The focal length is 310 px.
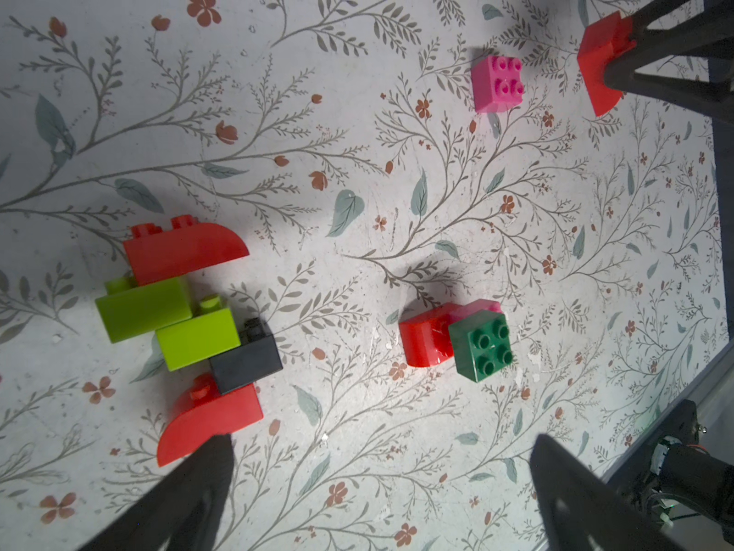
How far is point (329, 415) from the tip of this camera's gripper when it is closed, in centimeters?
12.2

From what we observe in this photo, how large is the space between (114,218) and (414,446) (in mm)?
235

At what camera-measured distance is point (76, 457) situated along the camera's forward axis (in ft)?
0.512

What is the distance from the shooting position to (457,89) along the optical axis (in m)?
0.236

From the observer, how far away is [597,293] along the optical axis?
12.66 inches

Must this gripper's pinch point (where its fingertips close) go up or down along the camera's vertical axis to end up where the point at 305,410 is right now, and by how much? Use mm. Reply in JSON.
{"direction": "down", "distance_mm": 32}

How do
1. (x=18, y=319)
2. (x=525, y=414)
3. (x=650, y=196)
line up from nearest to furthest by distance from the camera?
(x=18, y=319), (x=525, y=414), (x=650, y=196)

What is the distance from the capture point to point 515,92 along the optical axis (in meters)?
0.233

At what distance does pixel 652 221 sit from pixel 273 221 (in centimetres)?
43.6

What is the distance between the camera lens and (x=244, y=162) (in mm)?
179

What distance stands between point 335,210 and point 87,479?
0.607 ft

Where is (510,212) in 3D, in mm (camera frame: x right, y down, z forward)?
(126, -51, 265)

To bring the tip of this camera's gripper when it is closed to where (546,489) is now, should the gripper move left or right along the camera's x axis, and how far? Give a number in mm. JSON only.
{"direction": "right", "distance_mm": 47}

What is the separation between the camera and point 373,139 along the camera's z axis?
0.210m

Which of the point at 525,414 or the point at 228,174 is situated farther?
the point at 525,414

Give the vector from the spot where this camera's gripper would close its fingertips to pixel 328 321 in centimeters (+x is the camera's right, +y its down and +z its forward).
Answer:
(-2.8, -2.2, 10.9)

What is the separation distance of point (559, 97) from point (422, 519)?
0.367m

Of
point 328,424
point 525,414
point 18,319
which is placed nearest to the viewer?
point 18,319

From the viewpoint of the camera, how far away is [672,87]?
180 millimetres

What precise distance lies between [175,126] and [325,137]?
0.082m

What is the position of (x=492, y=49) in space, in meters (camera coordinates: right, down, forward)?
(0.103, -0.173, 0.247)

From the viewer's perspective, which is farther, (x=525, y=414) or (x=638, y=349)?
(x=638, y=349)

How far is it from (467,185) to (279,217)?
149 millimetres

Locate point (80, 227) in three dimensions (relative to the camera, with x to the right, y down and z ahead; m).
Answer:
(-0.137, -0.022, 0.152)

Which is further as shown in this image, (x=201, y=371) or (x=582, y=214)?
(x=582, y=214)

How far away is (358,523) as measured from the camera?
0.724 ft

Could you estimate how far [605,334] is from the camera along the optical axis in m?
0.331
